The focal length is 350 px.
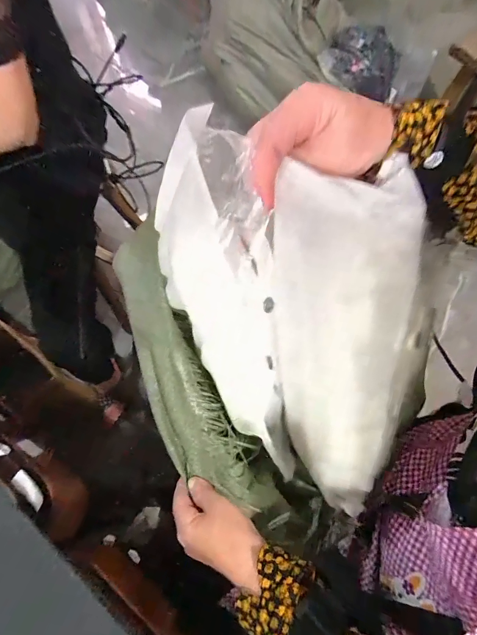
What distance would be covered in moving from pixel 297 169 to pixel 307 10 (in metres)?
1.558

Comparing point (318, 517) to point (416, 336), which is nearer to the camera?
point (416, 336)

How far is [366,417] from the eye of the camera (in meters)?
0.284

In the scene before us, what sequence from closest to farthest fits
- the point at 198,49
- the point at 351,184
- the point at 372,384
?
the point at 351,184 < the point at 372,384 < the point at 198,49

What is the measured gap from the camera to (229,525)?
12.16 inches

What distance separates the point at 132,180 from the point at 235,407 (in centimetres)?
66.0

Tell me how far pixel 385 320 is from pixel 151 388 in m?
0.269

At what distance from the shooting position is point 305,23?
4.730ft

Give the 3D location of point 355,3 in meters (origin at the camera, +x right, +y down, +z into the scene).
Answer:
(0.439, -1.162, 1.405)

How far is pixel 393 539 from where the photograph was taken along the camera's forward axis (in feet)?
1.133

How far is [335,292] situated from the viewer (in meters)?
0.262

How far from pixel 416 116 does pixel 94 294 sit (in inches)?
30.28

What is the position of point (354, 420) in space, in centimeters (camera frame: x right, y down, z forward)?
(9.7, 8.8, 28.3)

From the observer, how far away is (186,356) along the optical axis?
38.4 cm

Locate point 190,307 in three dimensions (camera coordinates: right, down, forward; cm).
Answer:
(-4.9, -0.8, 35.7)

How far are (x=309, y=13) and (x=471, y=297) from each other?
121.4 cm

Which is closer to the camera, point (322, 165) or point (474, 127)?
point (322, 165)

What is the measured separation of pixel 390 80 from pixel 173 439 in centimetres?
155.1

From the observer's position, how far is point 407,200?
248 mm

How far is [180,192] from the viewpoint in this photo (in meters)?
0.291

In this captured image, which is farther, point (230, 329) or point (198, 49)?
point (198, 49)

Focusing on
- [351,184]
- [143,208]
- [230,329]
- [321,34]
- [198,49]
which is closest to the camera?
[351,184]

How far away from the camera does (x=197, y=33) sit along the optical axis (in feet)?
7.505
